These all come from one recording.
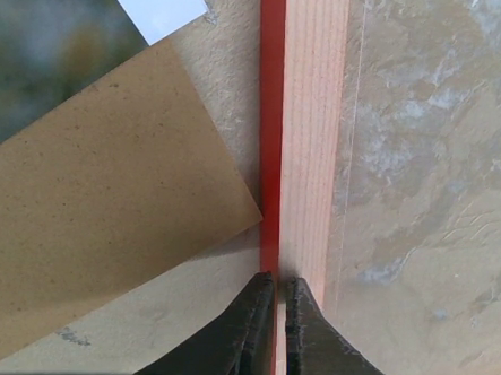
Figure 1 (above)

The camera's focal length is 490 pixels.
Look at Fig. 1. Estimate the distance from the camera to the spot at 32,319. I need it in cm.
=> That's 14.9 cm.
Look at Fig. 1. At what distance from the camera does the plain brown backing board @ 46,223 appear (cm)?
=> 13.6 cm from the camera.
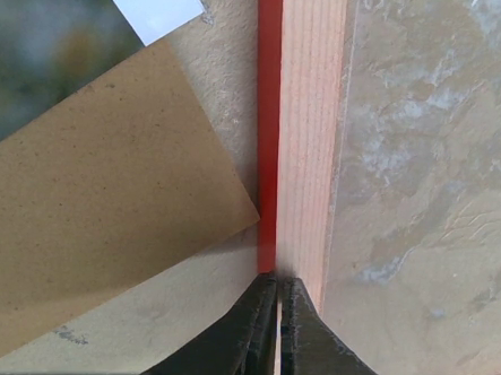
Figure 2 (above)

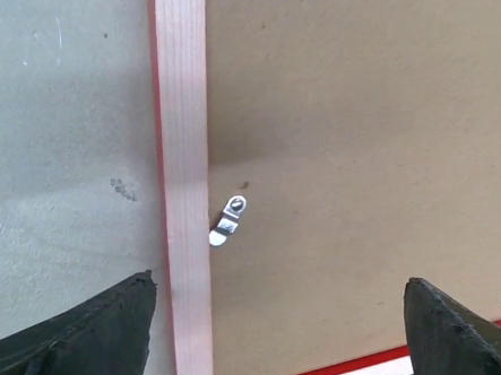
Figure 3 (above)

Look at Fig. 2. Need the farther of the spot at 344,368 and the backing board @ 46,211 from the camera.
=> The backing board @ 46,211 is farther.
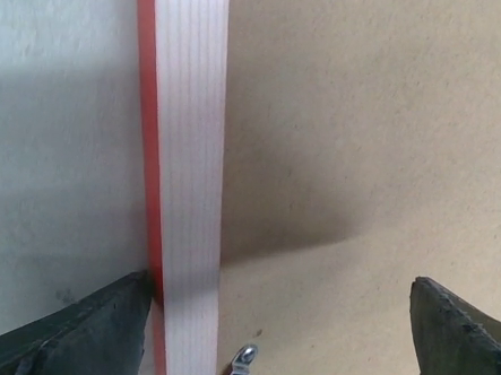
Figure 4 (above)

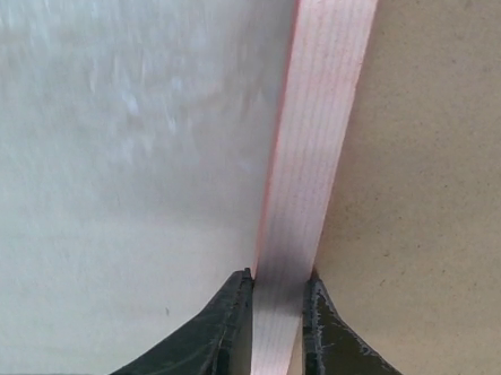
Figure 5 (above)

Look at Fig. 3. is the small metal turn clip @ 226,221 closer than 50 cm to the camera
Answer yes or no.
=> yes
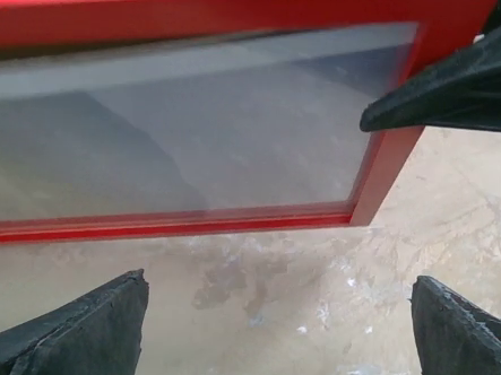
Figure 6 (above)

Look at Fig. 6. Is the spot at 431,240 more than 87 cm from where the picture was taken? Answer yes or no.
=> no
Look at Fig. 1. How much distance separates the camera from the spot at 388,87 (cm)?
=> 14.7 cm from the camera.
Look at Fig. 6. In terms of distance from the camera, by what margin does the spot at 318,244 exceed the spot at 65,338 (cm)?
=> My estimate is 43.5 cm.
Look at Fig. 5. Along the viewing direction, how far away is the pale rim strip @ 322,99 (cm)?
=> 11.5 cm.
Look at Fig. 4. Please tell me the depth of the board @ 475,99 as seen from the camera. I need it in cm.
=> Approximately 16.7 cm.
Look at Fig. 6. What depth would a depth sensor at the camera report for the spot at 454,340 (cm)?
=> It's 10.2 cm away.
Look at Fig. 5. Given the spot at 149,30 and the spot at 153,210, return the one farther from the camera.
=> Looks like the spot at 153,210.
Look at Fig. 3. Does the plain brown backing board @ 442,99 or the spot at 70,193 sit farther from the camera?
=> The more distant is the plain brown backing board @ 442,99.
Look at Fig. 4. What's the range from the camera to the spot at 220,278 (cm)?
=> Around 16.3 cm.
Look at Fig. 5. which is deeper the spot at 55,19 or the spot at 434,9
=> The spot at 55,19 is farther.
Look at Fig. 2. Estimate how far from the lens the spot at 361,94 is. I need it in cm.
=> Its depth is about 14.5 cm.
